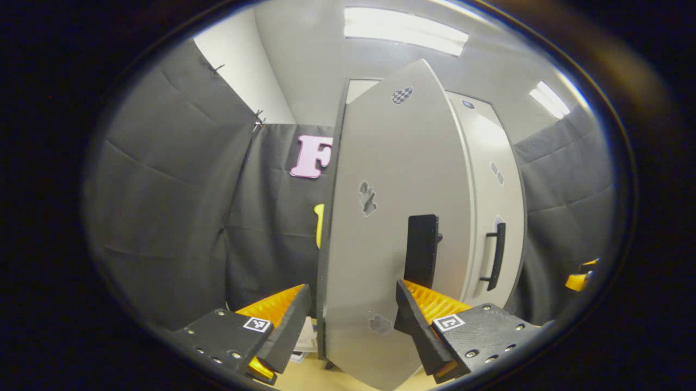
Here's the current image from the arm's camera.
The camera sees pixel [270, 264] at a depth of 82.0cm.
How much farther pixel [276, 108] is than pixel [225, 118] from the camera: 119.7cm.
Pixel [270, 264] and pixel [309, 139] sit about 91.8cm from each other.
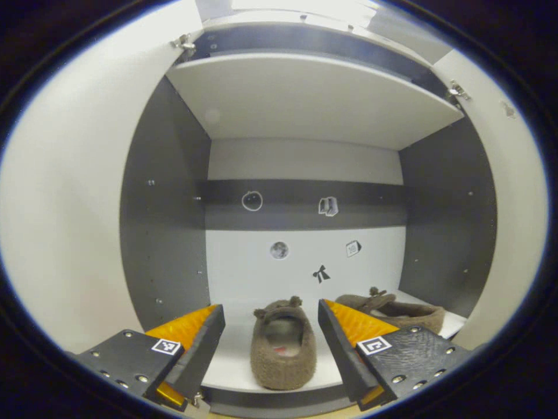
The camera sees pixel [366, 199] at a depth of 42.7cm.
Pixel [326, 180] and pixel [251, 223] sit about 20.8cm from each other.
